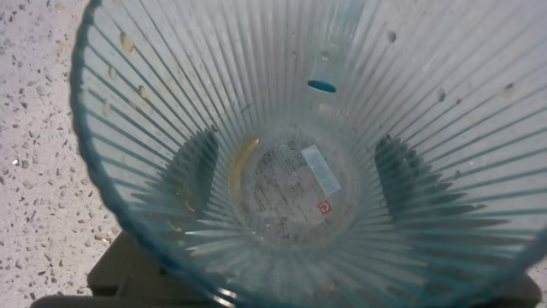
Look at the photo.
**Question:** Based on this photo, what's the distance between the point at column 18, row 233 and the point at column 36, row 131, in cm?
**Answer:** approximately 5.3 cm

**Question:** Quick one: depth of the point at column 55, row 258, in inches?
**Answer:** approximately 5.5 in

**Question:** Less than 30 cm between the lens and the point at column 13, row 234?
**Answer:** yep

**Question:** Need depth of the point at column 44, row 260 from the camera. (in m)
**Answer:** approximately 0.138 m

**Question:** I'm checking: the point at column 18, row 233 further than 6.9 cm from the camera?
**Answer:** yep

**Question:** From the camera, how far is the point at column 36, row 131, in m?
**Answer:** approximately 0.148 m

